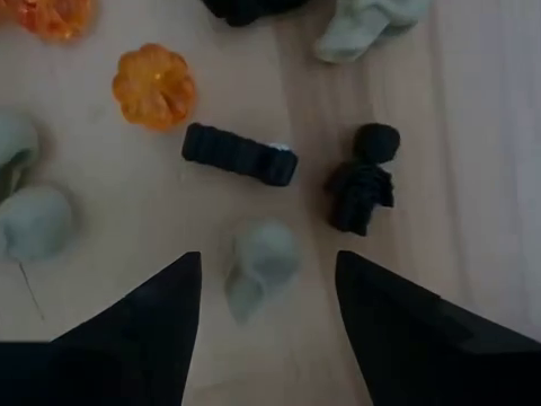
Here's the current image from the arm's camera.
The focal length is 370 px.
[INFO] the small orange pumpkin at (154, 88) aperture needed (centimeters): 2
[INFO] the Halloween decoration at (214, 147) aperture needed (centimeters): 1
[INFO] the Halloween decoration at (214, 147) distance to camera (centimeters): 11
[INFO] Euclidean distance the Halloween decoration at (214, 147) to the small orange pumpkin at (154, 88) (centimeters): 2
[INFO] the small orange pumpkin at (154, 88) depth from viewpoint (centimeters): 10
[INFO] approx. length of the Halloween decoration at (214, 147) (centimeters): 3
